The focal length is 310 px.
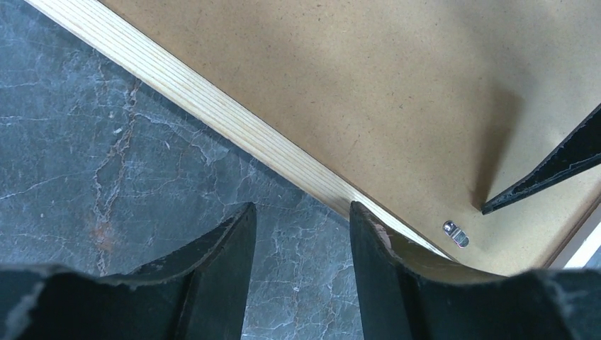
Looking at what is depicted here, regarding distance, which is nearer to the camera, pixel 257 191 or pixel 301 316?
pixel 257 191

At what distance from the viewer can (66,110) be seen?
0.430 ft

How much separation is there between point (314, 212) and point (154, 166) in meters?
0.084

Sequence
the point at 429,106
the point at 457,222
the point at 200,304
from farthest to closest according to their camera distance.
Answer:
the point at 457,222 → the point at 429,106 → the point at 200,304

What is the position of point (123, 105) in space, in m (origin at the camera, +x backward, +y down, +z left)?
(-0.136, -0.029, 0.081)

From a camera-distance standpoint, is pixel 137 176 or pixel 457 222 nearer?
pixel 137 176

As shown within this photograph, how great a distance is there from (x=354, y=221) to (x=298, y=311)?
0.085 metres

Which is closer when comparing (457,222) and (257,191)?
(257,191)

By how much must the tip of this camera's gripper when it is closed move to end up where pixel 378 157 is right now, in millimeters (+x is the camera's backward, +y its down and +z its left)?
(-9, -25, -40)

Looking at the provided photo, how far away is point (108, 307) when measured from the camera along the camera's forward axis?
1.63 inches

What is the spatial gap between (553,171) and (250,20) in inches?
5.87

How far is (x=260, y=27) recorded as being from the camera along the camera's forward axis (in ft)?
0.432

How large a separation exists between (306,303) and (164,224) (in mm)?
93

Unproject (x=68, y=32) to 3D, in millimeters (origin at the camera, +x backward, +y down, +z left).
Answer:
(-125, -57, 98)

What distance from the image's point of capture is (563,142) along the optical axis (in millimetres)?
129

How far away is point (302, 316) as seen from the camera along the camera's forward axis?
183mm

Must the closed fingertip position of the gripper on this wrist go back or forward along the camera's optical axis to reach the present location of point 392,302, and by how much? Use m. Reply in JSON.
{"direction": "back", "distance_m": 0.075}

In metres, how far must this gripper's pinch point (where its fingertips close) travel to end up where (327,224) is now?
0.030

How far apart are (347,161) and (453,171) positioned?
0.064m

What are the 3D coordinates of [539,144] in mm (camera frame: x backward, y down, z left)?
(-182, -16, -141)

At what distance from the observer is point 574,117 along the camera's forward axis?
0.183 meters

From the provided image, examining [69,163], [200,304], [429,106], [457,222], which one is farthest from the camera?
[457,222]

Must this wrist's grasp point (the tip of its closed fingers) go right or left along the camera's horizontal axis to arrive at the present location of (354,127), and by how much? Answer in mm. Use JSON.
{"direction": "right", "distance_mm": 26}

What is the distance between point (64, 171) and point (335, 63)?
0.434 feet

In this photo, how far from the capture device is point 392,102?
15.3cm

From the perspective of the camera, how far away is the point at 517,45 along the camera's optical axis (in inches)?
6.42

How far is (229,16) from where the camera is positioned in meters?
0.129
